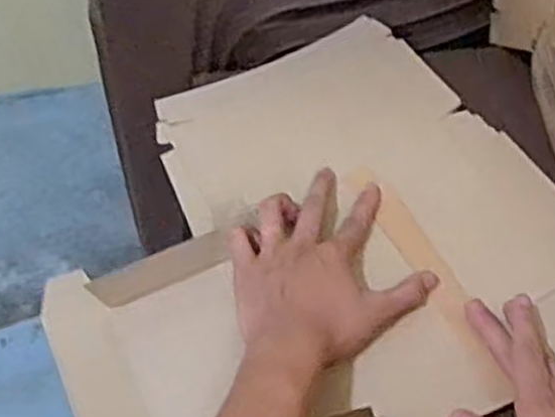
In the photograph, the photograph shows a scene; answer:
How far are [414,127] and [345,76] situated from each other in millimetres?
91

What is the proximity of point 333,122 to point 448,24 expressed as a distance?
172mm

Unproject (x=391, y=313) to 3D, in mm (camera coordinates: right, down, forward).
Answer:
(85, 78, 573)

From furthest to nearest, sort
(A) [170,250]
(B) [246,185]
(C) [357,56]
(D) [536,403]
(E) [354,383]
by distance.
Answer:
(C) [357,56], (B) [246,185], (A) [170,250], (E) [354,383], (D) [536,403]

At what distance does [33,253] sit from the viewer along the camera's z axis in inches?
55.29

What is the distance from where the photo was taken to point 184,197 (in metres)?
0.657

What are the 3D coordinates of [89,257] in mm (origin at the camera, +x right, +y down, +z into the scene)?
(-334, 88, 1394)

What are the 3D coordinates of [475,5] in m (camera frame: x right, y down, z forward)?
(0.195, -0.198, 0.771)

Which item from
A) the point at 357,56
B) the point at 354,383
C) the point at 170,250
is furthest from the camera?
the point at 357,56

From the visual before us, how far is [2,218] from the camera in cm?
144.1

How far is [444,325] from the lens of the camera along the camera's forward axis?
1.862 feet

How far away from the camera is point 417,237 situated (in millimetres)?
629

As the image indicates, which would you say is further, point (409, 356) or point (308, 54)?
point (308, 54)

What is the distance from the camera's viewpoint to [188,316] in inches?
23.14

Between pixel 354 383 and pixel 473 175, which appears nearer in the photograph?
pixel 354 383

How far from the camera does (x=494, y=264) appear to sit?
0.612 m

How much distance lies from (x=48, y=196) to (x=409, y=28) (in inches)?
35.74

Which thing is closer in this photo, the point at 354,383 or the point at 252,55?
the point at 354,383

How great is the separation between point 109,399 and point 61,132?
3.600 feet

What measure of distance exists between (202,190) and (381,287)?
0.175m

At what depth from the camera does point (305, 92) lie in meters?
0.732

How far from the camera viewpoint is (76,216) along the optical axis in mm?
1450

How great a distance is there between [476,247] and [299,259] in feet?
0.491
